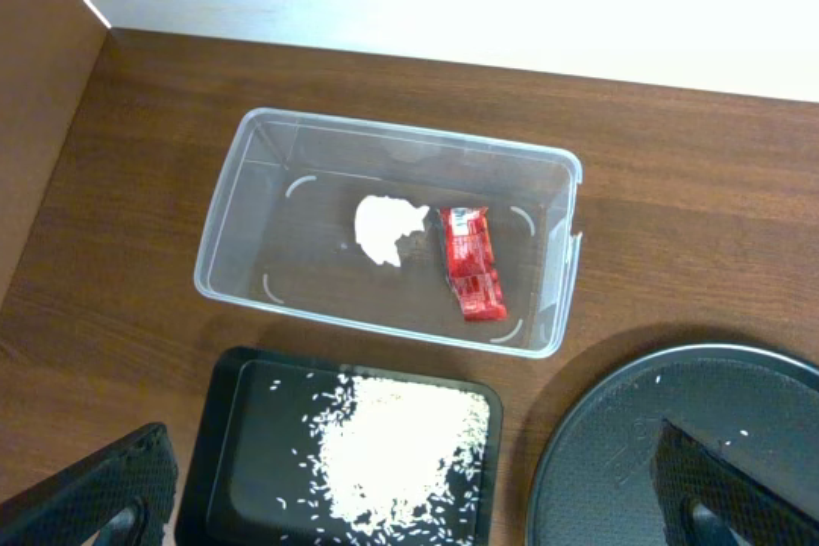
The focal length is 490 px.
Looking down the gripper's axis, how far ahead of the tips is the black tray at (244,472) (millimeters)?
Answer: around 267 millimeters
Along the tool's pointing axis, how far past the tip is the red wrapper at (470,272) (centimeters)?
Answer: around 37.7 centimeters
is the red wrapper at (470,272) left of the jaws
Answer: no
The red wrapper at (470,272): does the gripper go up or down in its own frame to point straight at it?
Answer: down
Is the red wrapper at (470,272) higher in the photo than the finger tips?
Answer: yes
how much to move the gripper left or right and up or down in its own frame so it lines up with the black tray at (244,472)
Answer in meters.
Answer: left by 0.166 meters, then down by 0.306 meters
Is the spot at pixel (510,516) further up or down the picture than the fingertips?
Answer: down
